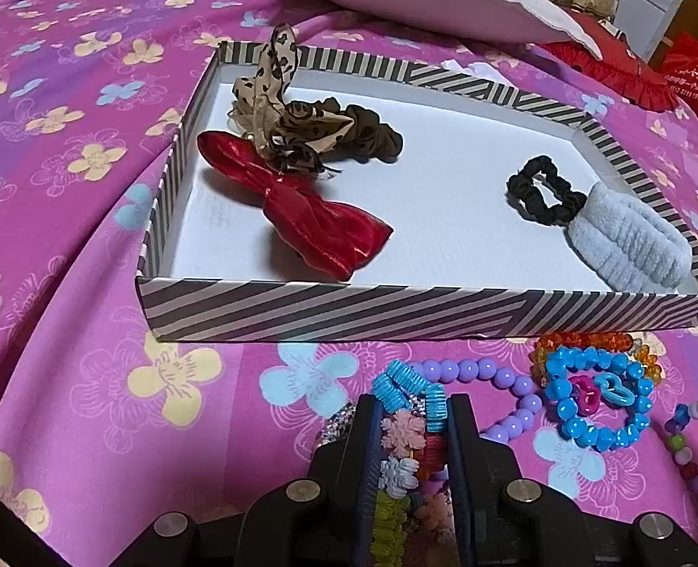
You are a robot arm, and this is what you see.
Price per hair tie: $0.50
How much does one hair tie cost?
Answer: $0.50
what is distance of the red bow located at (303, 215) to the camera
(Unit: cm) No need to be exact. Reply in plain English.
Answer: The camera sees the red bow located at (303, 215) at a depth of 16 centimetres.
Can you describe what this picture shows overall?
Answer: A shallow box with striped sides sits on a flowered pink-purple cloth, holding several hair accessories. Colorful beaded bracelets lie on the cloth in front of it. Black gripper jaws reach in from the bottom of the view, around some of the beaded pieces.
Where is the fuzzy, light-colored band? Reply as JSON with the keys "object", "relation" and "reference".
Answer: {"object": "fuzzy light-colored band", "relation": "in", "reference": "box"}
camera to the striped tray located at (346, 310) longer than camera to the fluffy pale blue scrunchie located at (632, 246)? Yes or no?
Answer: No.
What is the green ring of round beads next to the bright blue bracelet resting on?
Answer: It's purple, and it's on the flowered cloth.
